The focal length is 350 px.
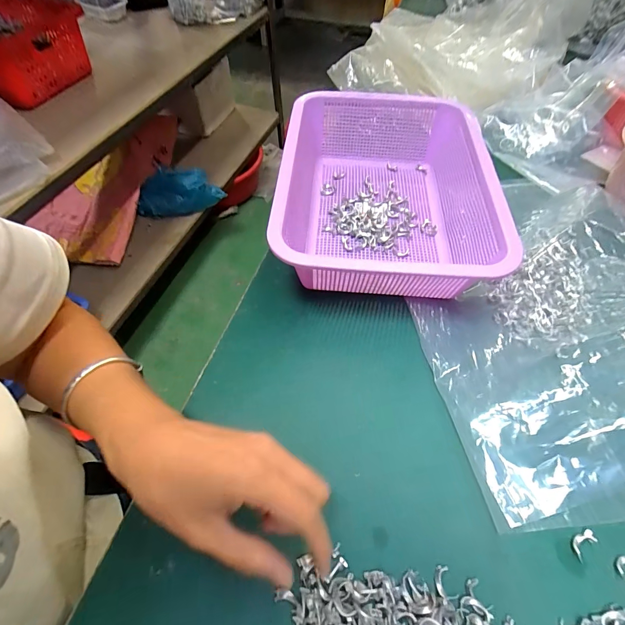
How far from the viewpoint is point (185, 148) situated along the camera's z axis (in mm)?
1464

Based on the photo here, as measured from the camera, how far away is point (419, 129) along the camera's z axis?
0.458m

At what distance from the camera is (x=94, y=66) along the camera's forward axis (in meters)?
1.079

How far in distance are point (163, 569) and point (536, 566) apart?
0.843 ft

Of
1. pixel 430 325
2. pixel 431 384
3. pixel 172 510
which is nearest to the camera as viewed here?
pixel 172 510

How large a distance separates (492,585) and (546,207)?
413 mm

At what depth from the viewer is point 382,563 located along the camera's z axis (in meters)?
0.239

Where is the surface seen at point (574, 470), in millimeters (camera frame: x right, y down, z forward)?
(177, 106, 234)

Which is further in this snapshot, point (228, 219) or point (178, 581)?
point (228, 219)

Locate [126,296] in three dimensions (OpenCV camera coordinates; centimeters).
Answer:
(-55.5, -4.8, 103.4)

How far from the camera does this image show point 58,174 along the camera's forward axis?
0.678 meters

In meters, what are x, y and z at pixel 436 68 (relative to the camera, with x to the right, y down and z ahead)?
(0.190, -0.376, 0.532)

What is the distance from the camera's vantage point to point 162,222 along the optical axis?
45.26 inches

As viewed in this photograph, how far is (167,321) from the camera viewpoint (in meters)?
1.210

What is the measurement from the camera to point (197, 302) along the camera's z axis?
1.241 meters

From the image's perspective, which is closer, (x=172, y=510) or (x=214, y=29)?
(x=172, y=510)

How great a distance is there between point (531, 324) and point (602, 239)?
114mm

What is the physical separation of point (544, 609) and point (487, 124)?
55.3 cm

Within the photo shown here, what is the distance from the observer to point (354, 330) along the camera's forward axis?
0.348 m

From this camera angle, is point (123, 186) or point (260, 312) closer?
point (260, 312)

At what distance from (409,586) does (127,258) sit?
1079 mm

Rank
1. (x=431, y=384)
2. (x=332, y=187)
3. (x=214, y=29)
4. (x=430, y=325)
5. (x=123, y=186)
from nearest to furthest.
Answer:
1. (x=431, y=384)
2. (x=430, y=325)
3. (x=332, y=187)
4. (x=214, y=29)
5. (x=123, y=186)

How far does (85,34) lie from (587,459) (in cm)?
145.5
